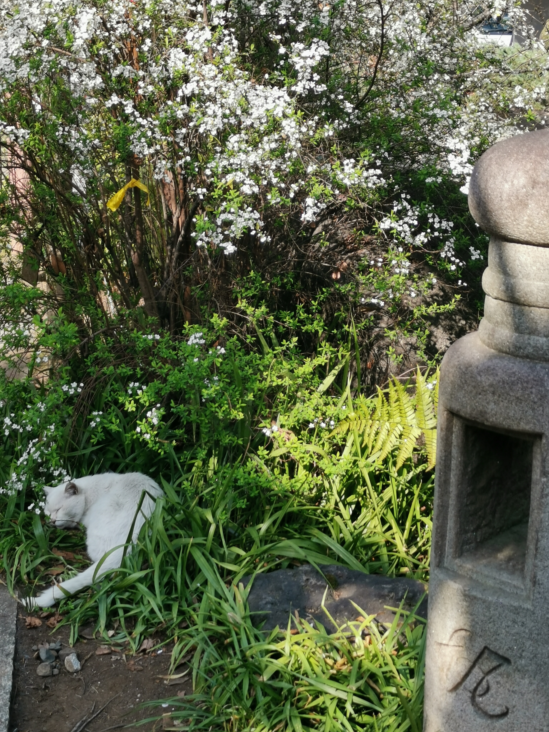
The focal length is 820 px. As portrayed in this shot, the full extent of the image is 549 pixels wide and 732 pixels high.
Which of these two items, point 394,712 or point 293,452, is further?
point 293,452

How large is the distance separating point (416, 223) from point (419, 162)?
34.1 inches

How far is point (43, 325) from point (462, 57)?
3.19m

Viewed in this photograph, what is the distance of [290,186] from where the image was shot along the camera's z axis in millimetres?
4780

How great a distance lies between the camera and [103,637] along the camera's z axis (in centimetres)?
376

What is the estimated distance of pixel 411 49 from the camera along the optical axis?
5102 mm

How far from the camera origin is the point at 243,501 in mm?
3956

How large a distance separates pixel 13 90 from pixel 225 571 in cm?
288

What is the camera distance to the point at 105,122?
5018 mm

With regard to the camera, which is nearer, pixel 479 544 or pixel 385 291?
pixel 479 544

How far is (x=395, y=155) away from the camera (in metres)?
5.41

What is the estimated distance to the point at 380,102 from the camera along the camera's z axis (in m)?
5.47

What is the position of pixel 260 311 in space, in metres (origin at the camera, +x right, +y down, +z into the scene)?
(-0.08, -0.30, 4.57)

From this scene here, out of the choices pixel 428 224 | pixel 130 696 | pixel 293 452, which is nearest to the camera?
pixel 130 696

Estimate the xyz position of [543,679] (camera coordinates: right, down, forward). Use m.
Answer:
(0.77, 0.90, 2.34)

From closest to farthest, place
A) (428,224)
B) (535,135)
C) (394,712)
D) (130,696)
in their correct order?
1. (535,135)
2. (394,712)
3. (130,696)
4. (428,224)

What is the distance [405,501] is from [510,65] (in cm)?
343

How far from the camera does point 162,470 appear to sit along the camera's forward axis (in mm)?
4743

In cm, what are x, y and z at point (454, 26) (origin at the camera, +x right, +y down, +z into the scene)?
(120, -225, 555)

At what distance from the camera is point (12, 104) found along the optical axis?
14.8ft

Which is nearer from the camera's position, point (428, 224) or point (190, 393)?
point (190, 393)

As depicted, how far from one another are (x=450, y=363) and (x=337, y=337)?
2.75 m

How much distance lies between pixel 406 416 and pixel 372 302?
3.30 ft
